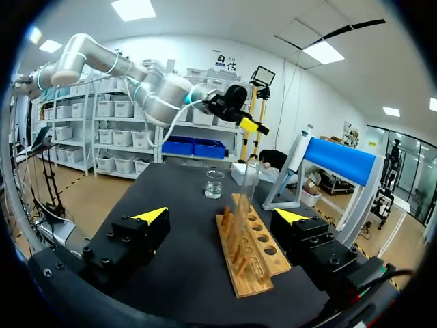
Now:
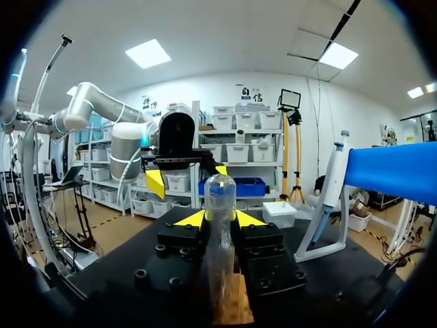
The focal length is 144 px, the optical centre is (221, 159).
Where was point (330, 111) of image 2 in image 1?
[298, 94]
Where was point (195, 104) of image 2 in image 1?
[170, 63]
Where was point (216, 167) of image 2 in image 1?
moved
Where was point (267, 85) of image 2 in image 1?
[244, 56]
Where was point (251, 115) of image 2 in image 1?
[222, 82]
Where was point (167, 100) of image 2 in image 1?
[141, 56]
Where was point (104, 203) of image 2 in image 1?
[67, 164]
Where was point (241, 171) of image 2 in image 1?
[203, 132]
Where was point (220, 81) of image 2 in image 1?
[198, 44]
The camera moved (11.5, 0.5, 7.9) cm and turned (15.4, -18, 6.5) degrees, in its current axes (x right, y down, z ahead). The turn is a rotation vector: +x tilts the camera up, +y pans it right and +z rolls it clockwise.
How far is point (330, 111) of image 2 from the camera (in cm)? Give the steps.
In image 1: (298, 94)
Lens distortion: too large to triangulate
Depth by eye ~ 211.2 cm
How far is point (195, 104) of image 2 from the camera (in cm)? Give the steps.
In image 1: (170, 63)
Lens distortion: too large to triangulate
Depth by eye ~ 184.9 cm
